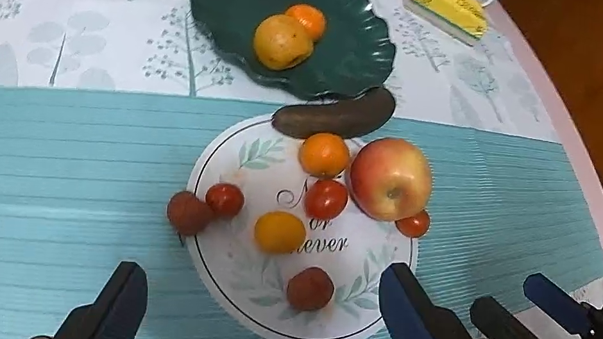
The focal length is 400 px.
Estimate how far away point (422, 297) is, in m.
0.093
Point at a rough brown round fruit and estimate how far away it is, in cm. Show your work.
Position in the image: (308, 293)
Endpoints: (289, 304), (329, 277)
Apparent size = sqrt((329 - 289)^2 + (304 - 277)^2) = 48 px
Real size: about 3.3 cm
Depth = focal length * real size / apparent size = 400 * 3.3 / 48 = 27.5 cm
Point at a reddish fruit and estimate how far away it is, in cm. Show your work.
Position in the image: (326, 197)
Endpoints: (303, 199), (348, 199)
Apparent size = 348 - 303 = 45 px
Real size: about 3.5 cm
Depth = focal length * real size / apparent size = 400 * 3.5 / 45 = 31.1 cm
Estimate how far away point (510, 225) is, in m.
0.380
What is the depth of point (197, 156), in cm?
31.2
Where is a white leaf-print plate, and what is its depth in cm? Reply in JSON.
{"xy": [251, 157], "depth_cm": 32.6}
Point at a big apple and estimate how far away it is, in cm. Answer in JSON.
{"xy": [390, 174], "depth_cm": 28.6}
